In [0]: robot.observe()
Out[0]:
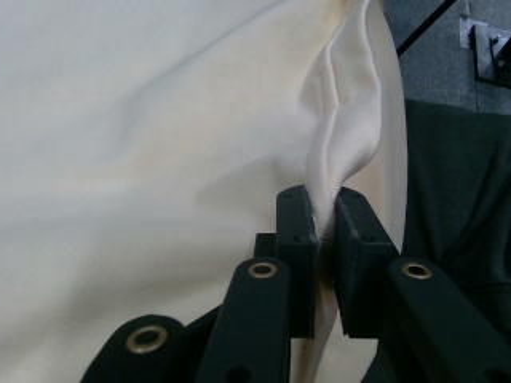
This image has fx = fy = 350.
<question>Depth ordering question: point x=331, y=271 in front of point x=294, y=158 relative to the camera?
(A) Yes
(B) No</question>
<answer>(A) Yes</answer>
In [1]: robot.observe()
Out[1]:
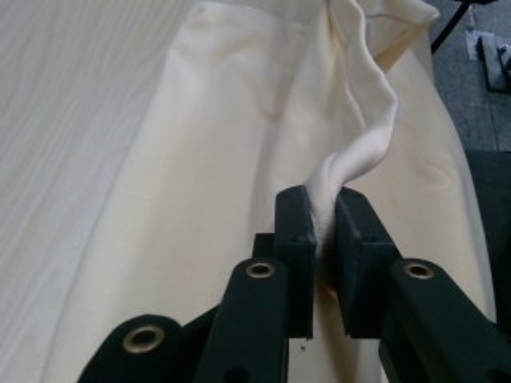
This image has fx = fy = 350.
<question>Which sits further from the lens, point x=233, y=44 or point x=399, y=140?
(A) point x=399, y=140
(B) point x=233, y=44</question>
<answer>(B) point x=233, y=44</answer>
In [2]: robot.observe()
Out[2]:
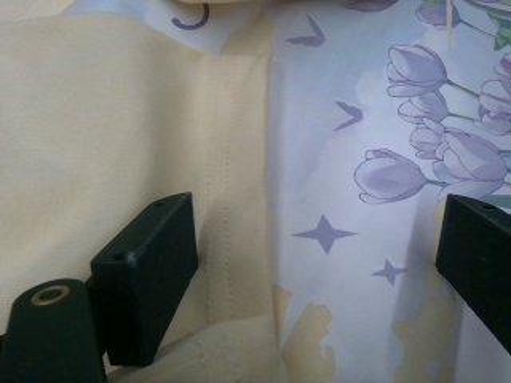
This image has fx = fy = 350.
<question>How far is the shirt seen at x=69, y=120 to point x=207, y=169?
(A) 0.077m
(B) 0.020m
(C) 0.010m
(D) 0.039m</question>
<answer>(D) 0.039m</answer>
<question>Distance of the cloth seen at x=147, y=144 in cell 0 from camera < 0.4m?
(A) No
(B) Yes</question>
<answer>(B) Yes</answer>
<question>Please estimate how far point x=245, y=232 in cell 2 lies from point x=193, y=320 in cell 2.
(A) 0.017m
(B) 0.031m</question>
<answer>(B) 0.031m</answer>
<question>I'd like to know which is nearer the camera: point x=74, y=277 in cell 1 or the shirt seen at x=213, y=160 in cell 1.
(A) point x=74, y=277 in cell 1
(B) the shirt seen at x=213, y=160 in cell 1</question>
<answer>(A) point x=74, y=277 in cell 1</answer>
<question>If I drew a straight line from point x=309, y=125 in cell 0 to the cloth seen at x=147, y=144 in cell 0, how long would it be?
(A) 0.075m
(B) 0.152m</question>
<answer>(A) 0.075m</answer>
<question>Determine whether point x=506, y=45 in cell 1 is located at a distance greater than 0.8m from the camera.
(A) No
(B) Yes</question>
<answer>(B) Yes</answer>
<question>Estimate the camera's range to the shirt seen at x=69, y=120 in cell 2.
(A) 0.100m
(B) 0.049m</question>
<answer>(A) 0.100m</answer>
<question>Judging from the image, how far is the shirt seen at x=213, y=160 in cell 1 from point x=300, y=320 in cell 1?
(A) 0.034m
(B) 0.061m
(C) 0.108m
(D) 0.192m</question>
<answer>(D) 0.192m</answer>
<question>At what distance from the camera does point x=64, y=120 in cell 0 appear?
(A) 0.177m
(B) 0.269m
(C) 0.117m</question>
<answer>(A) 0.177m</answer>
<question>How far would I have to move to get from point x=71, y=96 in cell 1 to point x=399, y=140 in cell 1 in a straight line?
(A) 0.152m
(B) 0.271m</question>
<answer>(B) 0.271m</answer>
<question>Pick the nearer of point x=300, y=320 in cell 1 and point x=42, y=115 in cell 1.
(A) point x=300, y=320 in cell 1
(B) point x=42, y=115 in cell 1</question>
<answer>(A) point x=300, y=320 in cell 1</answer>
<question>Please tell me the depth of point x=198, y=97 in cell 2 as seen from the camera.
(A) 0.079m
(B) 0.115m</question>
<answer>(B) 0.115m</answer>
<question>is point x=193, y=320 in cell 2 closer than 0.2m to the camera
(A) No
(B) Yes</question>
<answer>(B) Yes</answer>
